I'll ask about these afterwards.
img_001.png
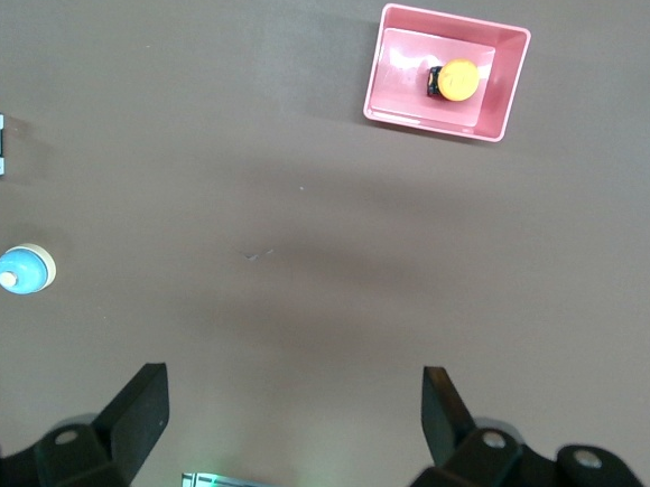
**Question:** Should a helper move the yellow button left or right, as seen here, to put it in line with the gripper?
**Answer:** left

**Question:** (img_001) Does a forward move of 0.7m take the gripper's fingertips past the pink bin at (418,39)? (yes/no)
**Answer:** Yes.

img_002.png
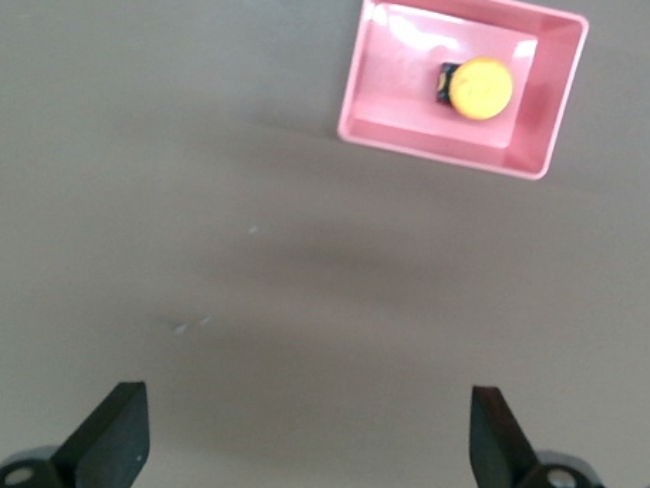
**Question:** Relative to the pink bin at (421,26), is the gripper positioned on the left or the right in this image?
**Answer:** left

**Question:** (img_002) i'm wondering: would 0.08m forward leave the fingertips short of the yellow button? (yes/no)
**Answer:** Yes.

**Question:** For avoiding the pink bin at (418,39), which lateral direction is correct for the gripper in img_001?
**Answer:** left

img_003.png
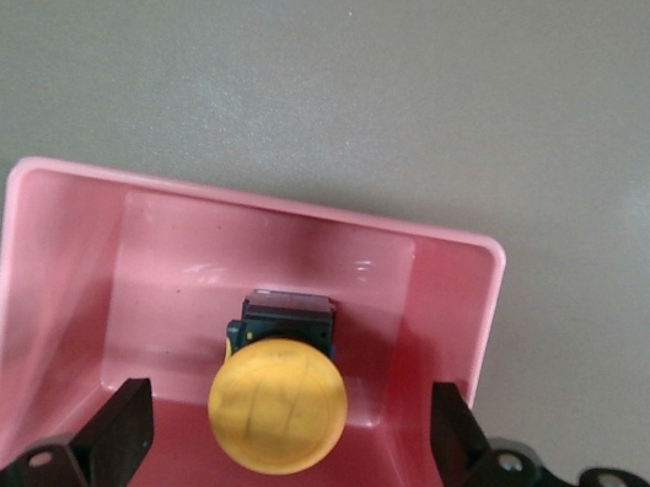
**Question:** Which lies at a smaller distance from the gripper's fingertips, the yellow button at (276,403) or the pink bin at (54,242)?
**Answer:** yellow button

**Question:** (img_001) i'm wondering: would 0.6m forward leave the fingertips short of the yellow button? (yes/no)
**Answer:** No.

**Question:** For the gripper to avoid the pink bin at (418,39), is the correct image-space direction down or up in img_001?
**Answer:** down

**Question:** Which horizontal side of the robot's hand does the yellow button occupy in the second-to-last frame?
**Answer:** right

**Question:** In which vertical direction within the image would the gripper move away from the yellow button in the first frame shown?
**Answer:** down

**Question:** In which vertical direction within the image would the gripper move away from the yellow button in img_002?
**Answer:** down

